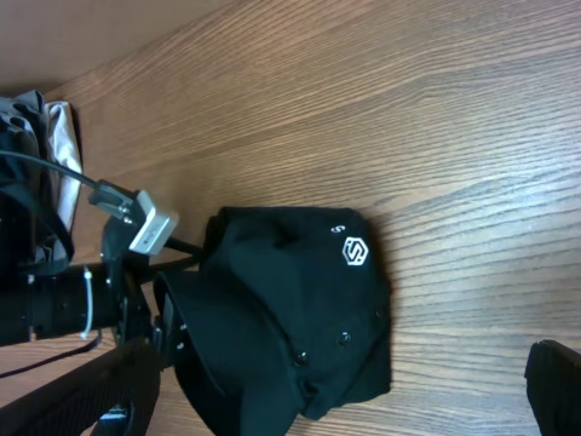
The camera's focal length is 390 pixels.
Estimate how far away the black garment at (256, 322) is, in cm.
31.9
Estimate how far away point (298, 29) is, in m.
0.416
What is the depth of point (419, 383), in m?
0.344
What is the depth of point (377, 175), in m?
0.370
